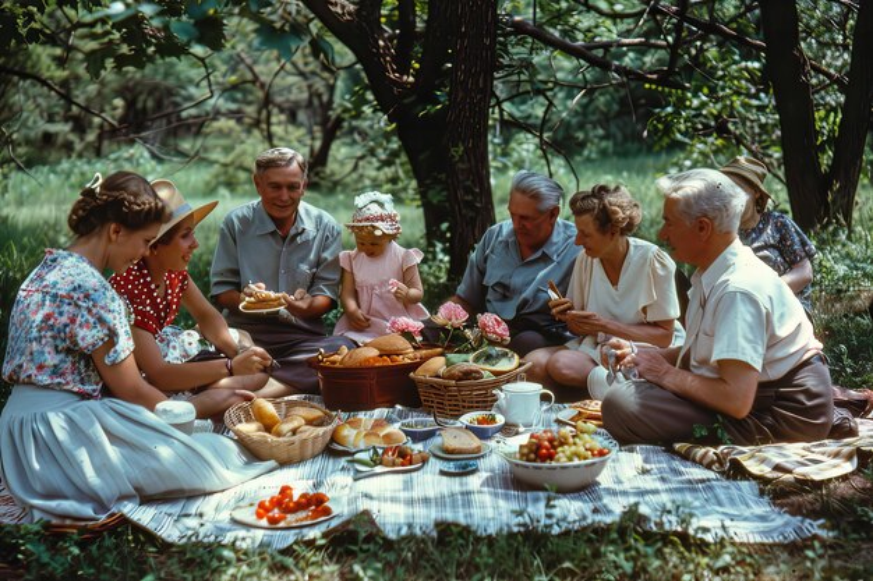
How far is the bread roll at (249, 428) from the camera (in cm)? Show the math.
Edge pixels: (235, 429), (263, 426)
True size ≈ 13.6 cm
Size in pixels = √((263 - 235)² + (429 - 426)²) = 28 px
Focal length ≈ 910 px
Distance = focal length × true size / size in pixels = 910 × 13.6 / 28 = 442.0 cm
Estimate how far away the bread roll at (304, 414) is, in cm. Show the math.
Edge pixels: (287, 411), (326, 418)
True size ≈ 21.2 cm
Size in pixels = √((326 - 287)² + (418 - 411)²) = 40 px
Distance = focal length × true size / size in pixels = 910 × 21.2 / 40 = 482.3 cm
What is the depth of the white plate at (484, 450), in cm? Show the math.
Edge pixels: (427, 451), (490, 450)
True size ≈ 30.6 cm
Size in pixels = √((490 - 427)² + (451 - 450)²) = 63 px
Distance = focal length × true size / size in pixels = 910 × 30.6 / 63 = 442.0 cm
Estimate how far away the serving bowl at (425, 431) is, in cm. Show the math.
Edge pixels: (399, 428), (459, 425)
True size ≈ 32.0 cm
Size in pixels = √((459 - 399)² + (428 - 425)²) = 60 px
Distance = focal length × true size / size in pixels = 910 × 32.0 / 60 = 485.3 cm
